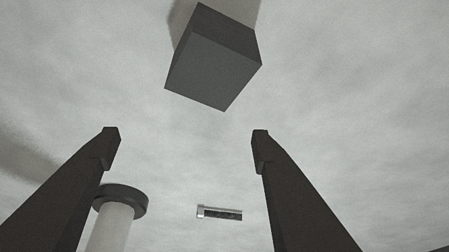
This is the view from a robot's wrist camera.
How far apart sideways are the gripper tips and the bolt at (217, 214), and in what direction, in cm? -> 3.1 centimeters to the right
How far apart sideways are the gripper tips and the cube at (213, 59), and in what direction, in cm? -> 1.4 centimeters to the right
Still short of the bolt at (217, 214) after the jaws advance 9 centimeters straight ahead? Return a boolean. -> true
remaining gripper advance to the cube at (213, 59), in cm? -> 5.5 centimeters
